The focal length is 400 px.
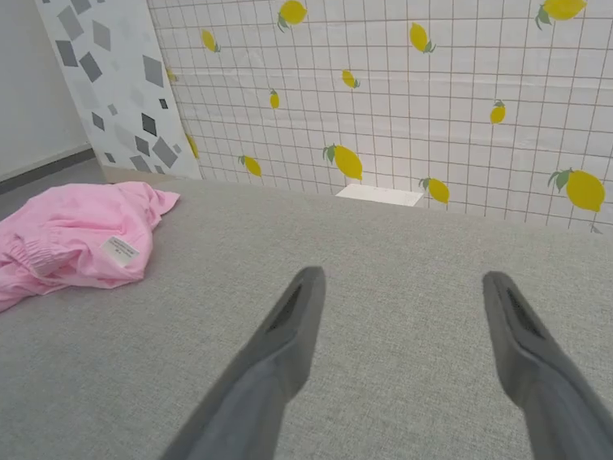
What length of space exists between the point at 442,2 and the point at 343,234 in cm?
61.8

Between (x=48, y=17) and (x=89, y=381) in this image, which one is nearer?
(x=89, y=381)

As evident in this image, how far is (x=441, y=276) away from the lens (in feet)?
1.087

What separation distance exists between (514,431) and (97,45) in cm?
156.7

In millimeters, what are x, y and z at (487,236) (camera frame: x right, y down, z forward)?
(183, 6, 384)

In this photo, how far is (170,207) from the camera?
554mm

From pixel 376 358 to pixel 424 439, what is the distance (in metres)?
0.066

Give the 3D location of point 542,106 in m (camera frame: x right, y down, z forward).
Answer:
(0.473, -0.252, 0.742)

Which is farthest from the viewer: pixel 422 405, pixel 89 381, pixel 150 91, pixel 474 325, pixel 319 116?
pixel 150 91

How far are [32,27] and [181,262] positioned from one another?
1892 mm

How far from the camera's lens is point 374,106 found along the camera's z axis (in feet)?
3.154

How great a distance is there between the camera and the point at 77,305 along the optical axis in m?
0.393

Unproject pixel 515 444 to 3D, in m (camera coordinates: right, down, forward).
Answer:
(0.112, 0.117, 0.196)

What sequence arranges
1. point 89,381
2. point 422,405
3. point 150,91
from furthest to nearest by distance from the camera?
point 150,91 → point 89,381 → point 422,405

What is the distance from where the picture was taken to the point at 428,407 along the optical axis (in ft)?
0.746

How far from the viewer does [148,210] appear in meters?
0.499

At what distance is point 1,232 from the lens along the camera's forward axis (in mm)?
482

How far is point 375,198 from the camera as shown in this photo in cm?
100.1

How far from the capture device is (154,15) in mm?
1205

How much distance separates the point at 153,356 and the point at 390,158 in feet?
2.647

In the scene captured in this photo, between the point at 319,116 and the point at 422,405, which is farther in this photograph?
the point at 319,116

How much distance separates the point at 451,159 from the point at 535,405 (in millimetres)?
913

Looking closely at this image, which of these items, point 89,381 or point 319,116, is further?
point 319,116
